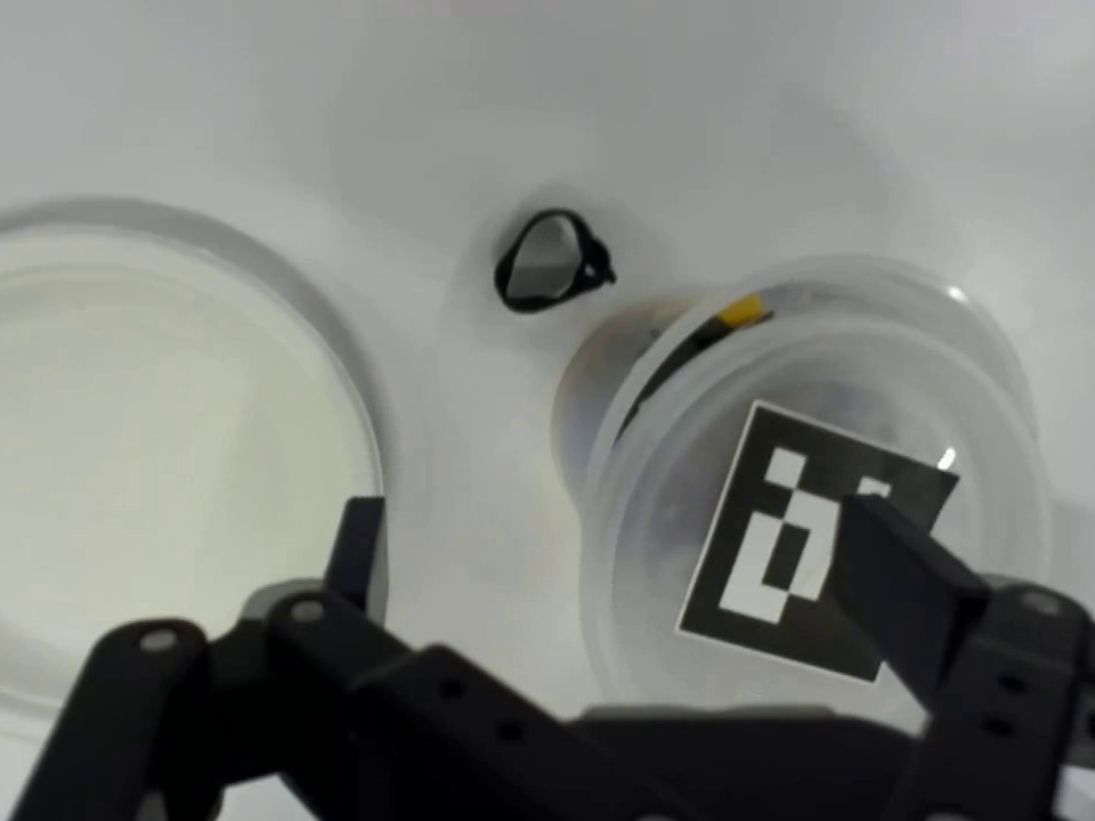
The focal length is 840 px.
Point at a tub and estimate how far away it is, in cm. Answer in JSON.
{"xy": [586, 398], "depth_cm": 26.0}
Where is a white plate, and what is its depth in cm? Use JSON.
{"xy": [86, 455], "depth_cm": 23.0}
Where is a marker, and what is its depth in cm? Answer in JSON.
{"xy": [775, 546], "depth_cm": 19.6}
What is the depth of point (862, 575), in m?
0.15
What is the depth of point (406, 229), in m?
0.24
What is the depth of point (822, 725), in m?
0.09
